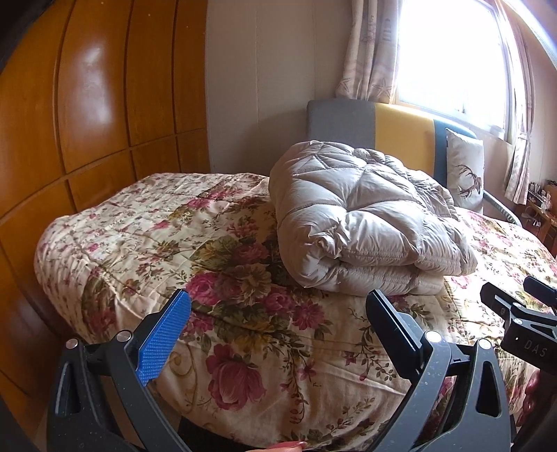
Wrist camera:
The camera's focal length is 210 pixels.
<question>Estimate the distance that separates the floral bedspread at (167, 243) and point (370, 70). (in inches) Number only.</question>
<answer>55.5</answer>
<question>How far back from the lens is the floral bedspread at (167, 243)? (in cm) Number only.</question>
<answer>35.6</answer>
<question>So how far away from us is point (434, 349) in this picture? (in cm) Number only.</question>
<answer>5.2</answer>
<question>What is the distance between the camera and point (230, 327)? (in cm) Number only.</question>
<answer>21.3</answer>
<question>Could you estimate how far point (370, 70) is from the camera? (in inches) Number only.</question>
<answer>37.3</answer>
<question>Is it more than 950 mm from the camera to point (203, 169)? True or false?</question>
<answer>True.</answer>
